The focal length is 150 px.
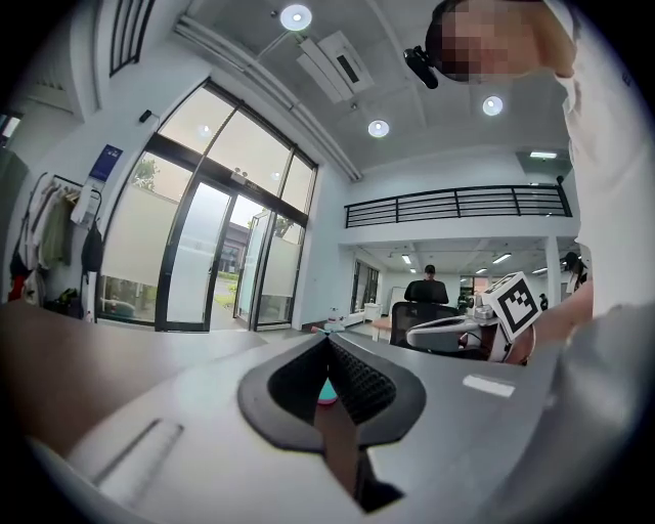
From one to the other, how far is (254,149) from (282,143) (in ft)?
2.910

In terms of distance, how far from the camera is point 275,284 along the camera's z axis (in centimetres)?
303.5

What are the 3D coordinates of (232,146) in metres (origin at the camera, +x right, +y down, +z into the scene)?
(-1.707, -2.031, 2.162)

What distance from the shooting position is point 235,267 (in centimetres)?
285.3

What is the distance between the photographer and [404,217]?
364.8 cm

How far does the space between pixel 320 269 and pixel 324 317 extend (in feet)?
4.218

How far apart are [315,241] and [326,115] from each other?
3499mm

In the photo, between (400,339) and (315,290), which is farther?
(315,290)

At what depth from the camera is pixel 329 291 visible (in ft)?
13.238

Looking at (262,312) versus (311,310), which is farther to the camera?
(311,310)

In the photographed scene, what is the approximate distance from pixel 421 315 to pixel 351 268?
12.945 ft

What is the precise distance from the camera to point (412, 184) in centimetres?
363.7

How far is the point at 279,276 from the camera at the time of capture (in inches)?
122.78

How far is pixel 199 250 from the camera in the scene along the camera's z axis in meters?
1.916

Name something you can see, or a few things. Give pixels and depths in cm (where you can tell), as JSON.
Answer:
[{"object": "person", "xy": [429, 287], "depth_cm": 107.1}, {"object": "teal bottle", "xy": [325, 391]}]

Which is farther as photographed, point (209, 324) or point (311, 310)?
point (311, 310)

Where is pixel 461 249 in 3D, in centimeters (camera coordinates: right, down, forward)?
(389.2, -31.3, 373.4)

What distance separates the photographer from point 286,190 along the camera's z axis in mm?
3269
